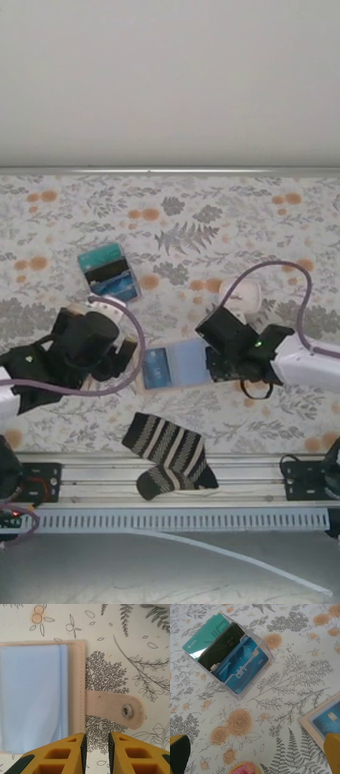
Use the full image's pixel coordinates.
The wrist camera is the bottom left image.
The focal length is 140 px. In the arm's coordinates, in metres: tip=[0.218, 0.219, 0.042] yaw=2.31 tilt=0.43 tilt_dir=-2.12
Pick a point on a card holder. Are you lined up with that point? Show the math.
Card holder: at (36, 696)
Where the gripper would land: (102, 725)
Offset right in the picture: about -0.056 m
Offset up in the picture: about 0.027 m
Picture right, in the arm's axes = (cos(yaw), sin(yaw)) = (cos(2.31), sin(2.31)) = (-0.674, 0.739)
Picture up, in the arm's axes = (-sin(yaw), cos(yaw)) = (-0.739, -0.674)
Move = offset right * picture right + offset up * picture up = -0.056 * (-0.674, 0.739) + 0.027 * (-0.739, -0.674) = (0.018, -0.060) m
Goal = tip + move = (0.218, 0.219) + (0.018, -0.060) = (0.236, 0.159) m
Distance to move = sqrt(0.018^2 + (-0.060)^2) = 0.063 m
Lined up (within 0.02 m)? 0.063 >= 0.02, so no
